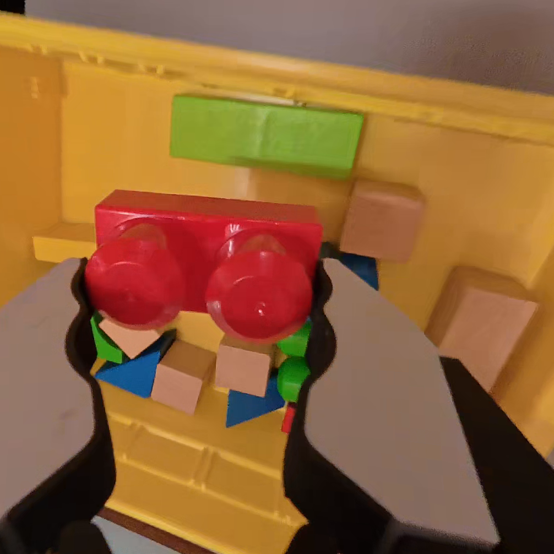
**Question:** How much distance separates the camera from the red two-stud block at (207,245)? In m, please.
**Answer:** Roughly 0.122 meters from the viewpoint.

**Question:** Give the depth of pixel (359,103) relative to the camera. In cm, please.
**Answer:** The camera is 16.6 centimeters from pixel (359,103).

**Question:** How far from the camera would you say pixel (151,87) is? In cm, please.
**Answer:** It's about 22.6 centimeters away.

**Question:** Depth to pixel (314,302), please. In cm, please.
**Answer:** The camera is 12.5 centimeters from pixel (314,302).

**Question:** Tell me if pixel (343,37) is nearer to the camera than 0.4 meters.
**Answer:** Yes.

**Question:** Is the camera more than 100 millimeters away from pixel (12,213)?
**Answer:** Yes.

